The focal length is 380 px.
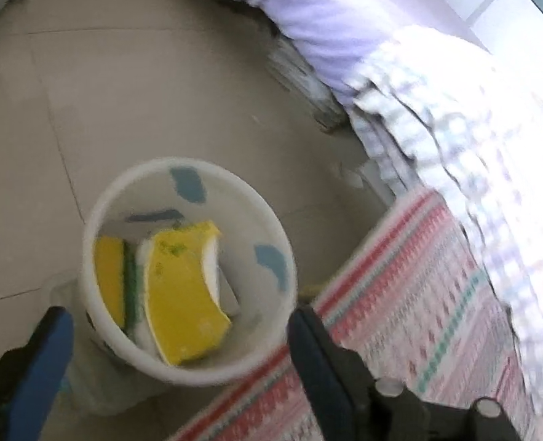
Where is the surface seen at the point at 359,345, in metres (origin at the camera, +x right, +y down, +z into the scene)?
(0.087, 0.115, 0.335)

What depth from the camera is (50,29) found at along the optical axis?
2.248 ft

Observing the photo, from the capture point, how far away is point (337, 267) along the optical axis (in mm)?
808

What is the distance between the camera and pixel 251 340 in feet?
1.035

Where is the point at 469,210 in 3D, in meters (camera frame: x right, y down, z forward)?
(0.296, -0.014, 0.501)

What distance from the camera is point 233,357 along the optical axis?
0.961 ft

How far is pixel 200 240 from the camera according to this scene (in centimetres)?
31.2

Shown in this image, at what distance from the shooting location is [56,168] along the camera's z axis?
55.9 centimetres

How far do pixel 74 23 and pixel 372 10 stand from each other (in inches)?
26.93

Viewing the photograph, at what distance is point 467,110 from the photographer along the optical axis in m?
0.489

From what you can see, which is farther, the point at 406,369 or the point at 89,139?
the point at 89,139

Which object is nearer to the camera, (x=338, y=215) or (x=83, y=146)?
(x=83, y=146)

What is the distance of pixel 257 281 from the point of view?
361 millimetres

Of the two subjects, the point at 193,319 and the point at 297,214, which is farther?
the point at 297,214

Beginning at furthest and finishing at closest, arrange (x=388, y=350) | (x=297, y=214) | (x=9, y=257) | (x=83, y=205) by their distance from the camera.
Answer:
(x=297, y=214), (x=83, y=205), (x=9, y=257), (x=388, y=350)

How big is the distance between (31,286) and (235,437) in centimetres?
39.1

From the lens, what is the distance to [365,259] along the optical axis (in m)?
0.399

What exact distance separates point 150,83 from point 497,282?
0.769 meters

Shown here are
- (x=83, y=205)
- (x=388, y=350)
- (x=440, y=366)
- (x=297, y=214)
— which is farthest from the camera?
(x=297, y=214)

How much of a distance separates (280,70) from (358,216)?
1.443 feet

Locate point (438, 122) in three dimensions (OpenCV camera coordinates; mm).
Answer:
(248, -136, 496)

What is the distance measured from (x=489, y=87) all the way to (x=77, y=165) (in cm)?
71.6

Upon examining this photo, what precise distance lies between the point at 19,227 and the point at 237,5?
97.2 cm
